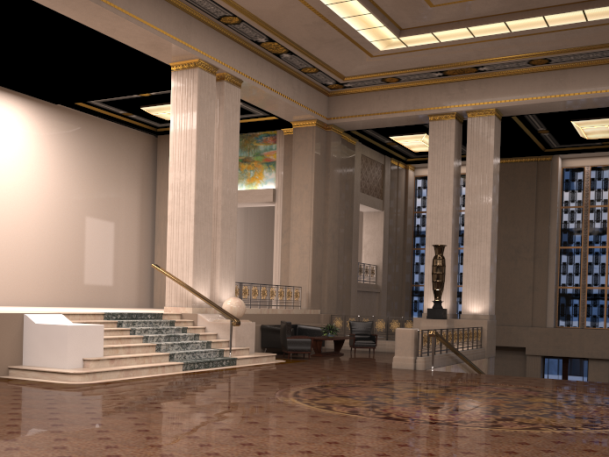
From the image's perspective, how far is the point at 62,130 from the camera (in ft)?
68.5

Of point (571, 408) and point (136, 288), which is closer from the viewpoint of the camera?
point (571, 408)

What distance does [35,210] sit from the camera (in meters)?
19.9

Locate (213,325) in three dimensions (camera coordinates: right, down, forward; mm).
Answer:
(-1893, 2027, 15949)

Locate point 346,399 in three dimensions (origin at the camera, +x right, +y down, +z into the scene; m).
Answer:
(0.55, 2.25, 10.03)

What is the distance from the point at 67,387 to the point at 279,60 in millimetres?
11529

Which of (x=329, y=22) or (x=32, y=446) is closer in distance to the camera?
(x=32, y=446)

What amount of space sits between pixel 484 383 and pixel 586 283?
47.7 ft

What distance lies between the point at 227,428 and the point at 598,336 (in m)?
20.1

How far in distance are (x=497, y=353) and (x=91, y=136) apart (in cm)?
1512

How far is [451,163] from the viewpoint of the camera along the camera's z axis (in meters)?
20.8

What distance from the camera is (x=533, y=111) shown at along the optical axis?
2064 cm

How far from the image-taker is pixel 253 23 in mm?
17119

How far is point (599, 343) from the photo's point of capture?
2460 cm

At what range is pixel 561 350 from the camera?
25.1 meters

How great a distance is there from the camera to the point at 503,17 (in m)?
17.1

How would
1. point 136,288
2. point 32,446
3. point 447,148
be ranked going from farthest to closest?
point 136,288 → point 447,148 → point 32,446

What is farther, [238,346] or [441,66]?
[441,66]

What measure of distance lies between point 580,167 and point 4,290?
1855cm

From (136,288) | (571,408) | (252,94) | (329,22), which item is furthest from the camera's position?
(136,288)

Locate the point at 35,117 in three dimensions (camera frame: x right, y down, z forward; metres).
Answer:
(-6.93, -2.86, 20.03)

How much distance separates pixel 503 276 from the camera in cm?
2649

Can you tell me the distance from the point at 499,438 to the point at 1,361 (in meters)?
7.64
